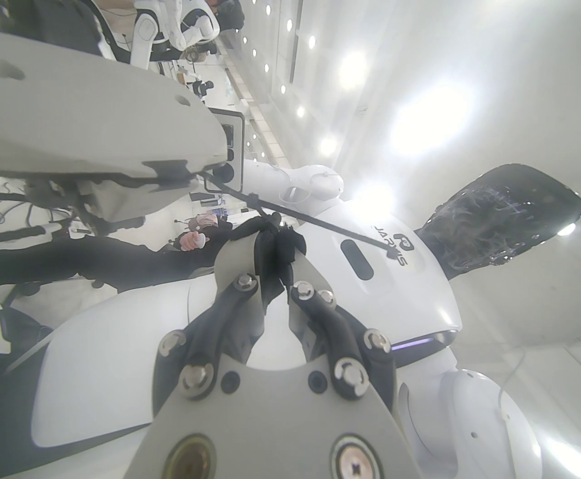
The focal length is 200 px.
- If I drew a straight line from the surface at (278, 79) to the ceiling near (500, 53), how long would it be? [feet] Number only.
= 15.2
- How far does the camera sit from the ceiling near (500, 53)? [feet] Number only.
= 6.9
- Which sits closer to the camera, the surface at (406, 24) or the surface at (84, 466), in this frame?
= surface at (84, 466)
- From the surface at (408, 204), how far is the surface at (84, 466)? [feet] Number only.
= 13.2
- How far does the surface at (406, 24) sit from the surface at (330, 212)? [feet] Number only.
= 13.2
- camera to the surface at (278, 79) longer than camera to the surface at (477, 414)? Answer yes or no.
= yes
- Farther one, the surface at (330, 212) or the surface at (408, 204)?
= surface at (408, 204)
